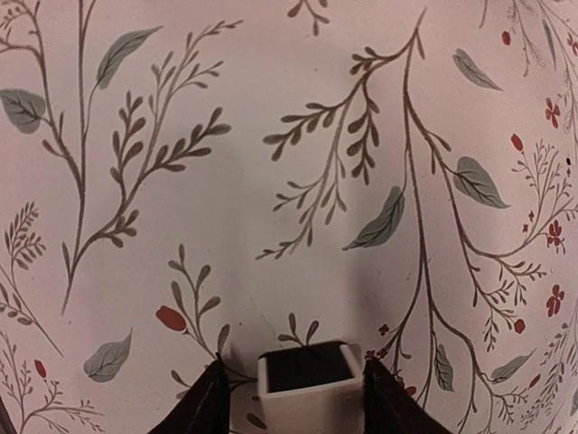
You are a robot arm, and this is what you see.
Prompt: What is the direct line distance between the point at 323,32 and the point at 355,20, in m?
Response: 0.013 metres

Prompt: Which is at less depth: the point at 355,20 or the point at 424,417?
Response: the point at 424,417

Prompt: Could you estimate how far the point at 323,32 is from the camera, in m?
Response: 0.091 metres

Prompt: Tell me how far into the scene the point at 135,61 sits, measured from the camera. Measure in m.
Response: 0.084 metres

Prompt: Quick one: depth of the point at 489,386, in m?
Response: 0.110 metres

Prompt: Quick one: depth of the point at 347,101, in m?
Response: 0.093 metres

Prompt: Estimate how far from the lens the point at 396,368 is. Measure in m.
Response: 0.102 metres

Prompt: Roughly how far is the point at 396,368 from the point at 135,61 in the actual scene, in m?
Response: 0.143 metres

